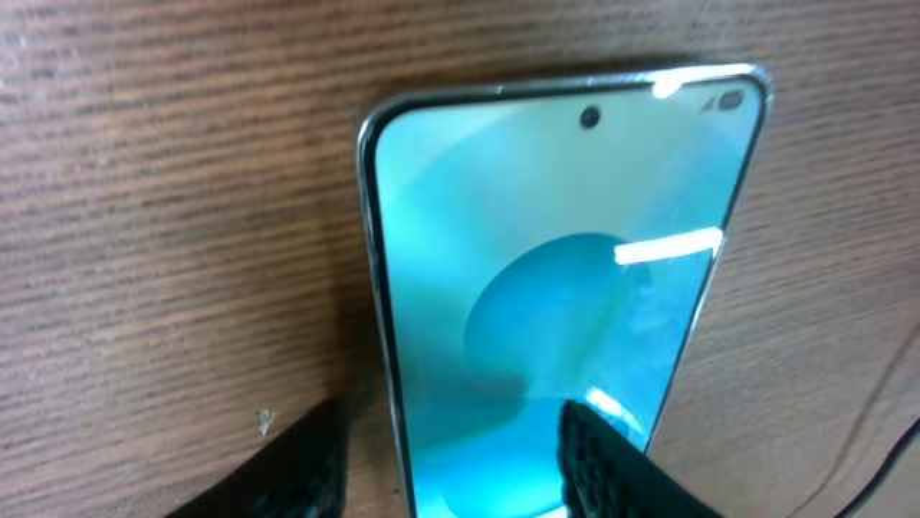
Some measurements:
### How far must the end effector travel sideways and vertically to aim directly at the phone?
A: right by 17 millimeters and down by 48 millimeters B: right by 17 millimeters and up by 48 millimeters
B

### Question for the scene: gripper goes 20 millimeters ahead in its facing direction — is the phone still beyond it?
A: No B: Yes
A

